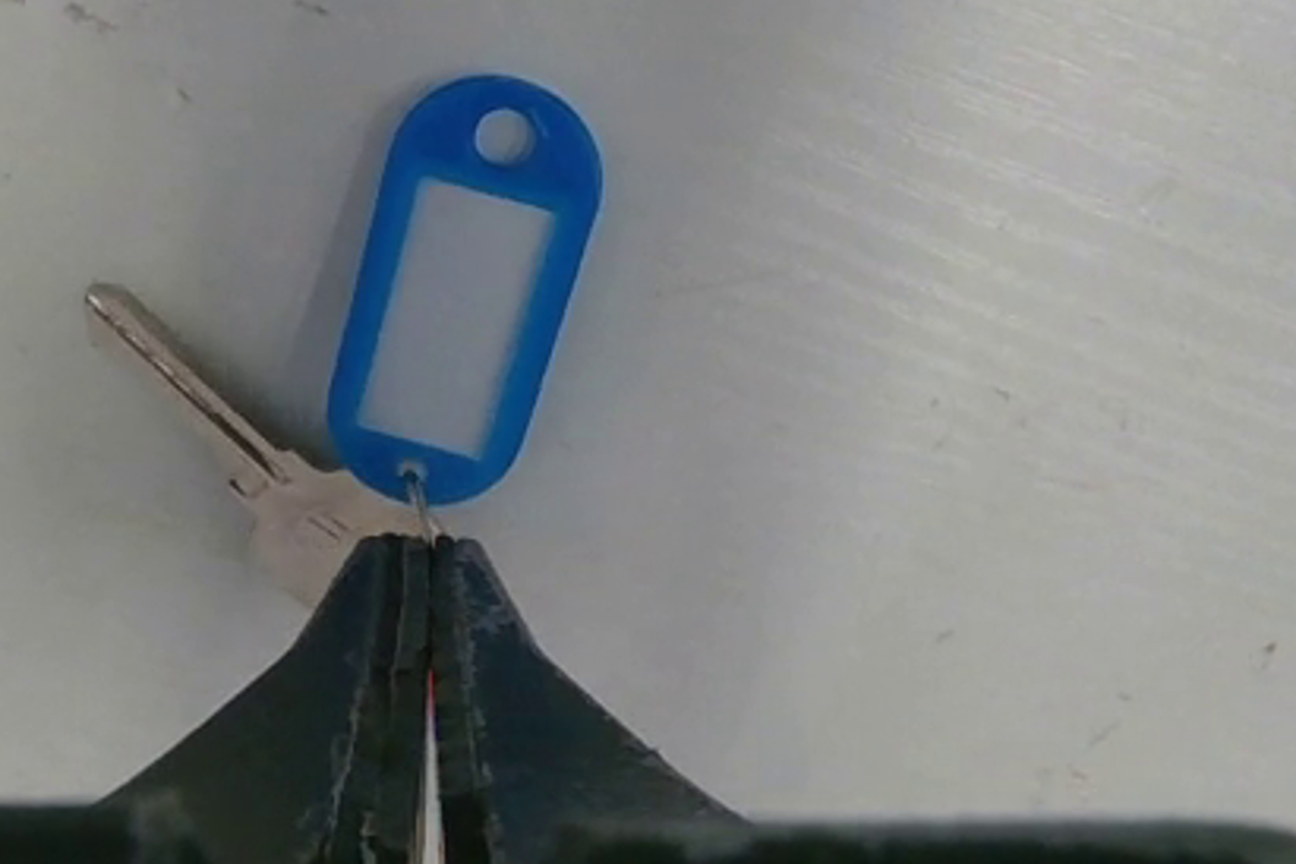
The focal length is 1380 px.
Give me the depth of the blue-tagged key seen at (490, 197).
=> 14.1 centimetres
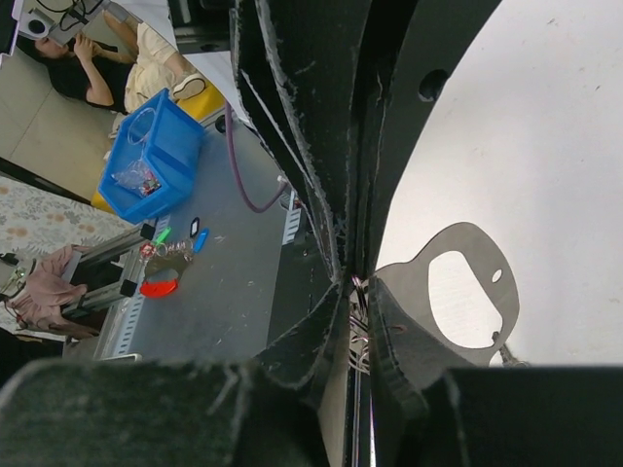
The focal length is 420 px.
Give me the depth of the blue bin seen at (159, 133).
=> 81.6 centimetres
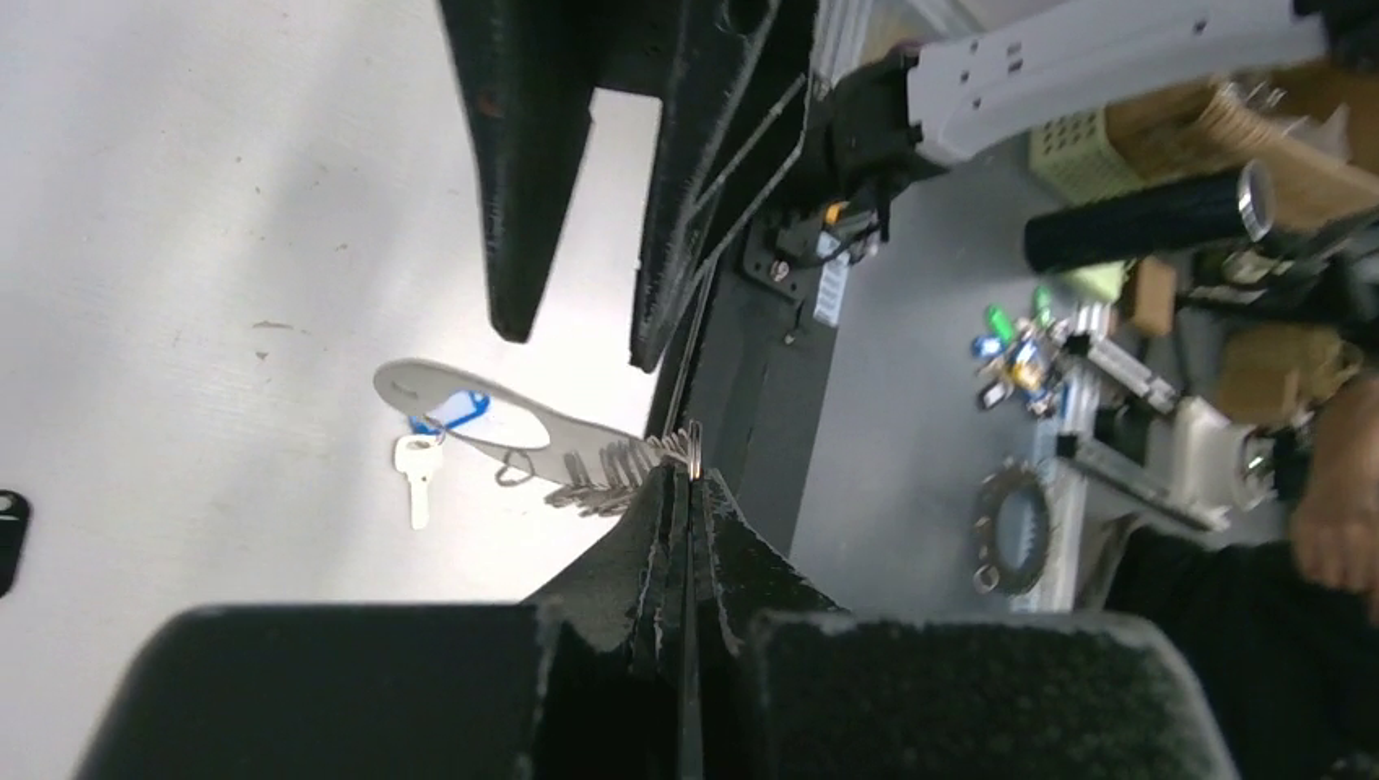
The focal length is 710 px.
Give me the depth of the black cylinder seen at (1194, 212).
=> 66.5 centimetres
